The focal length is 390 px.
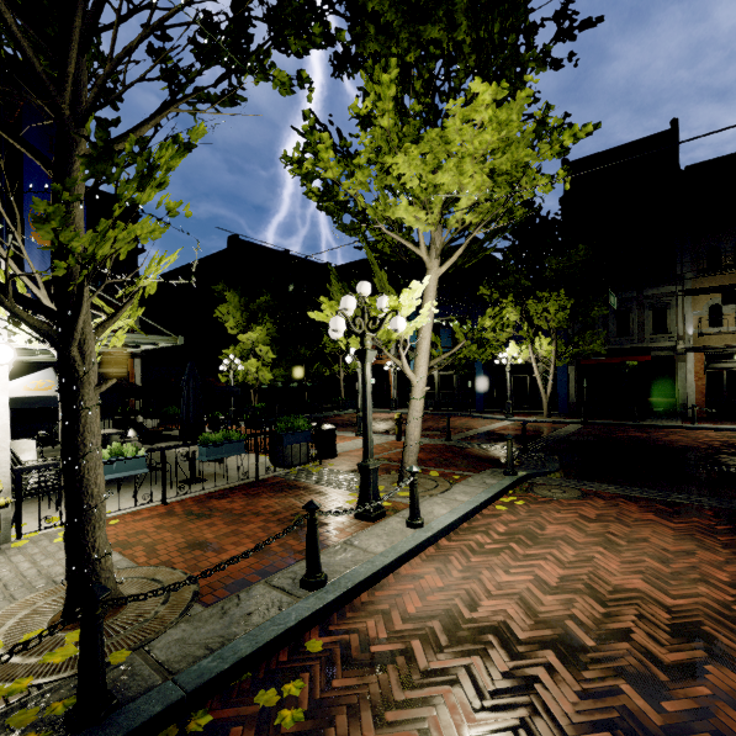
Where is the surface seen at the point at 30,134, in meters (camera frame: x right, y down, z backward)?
(-5.06, -3.48, -6.15)

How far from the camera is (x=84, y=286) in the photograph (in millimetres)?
3108

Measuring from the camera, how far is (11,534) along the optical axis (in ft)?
19.4

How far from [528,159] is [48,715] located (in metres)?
7.88

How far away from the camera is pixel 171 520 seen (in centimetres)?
634

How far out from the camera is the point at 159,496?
25.2 ft

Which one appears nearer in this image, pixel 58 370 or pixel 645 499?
pixel 58 370

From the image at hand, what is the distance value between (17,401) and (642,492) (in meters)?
11.9

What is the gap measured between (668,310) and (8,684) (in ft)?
82.3

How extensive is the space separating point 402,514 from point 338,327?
311 centimetres

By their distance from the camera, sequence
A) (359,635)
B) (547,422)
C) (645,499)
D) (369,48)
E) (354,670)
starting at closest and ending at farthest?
(354,670), (359,635), (369,48), (645,499), (547,422)

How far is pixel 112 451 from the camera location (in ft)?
21.7

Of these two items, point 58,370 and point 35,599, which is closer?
point 58,370

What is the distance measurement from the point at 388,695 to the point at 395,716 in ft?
0.61

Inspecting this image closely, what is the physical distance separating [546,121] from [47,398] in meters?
9.84

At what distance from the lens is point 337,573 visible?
434 centimetres

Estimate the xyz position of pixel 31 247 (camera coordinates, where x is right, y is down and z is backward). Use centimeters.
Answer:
(-502, -179, -608)

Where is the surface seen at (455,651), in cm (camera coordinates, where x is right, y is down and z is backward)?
(74, 238, -323)

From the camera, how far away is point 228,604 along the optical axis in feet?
12.5

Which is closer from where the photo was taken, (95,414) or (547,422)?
(95,414)

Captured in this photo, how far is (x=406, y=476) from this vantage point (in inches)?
305

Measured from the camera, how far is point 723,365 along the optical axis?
1828cm

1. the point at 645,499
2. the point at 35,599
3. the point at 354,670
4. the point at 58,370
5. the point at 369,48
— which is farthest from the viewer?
the point at 645,499
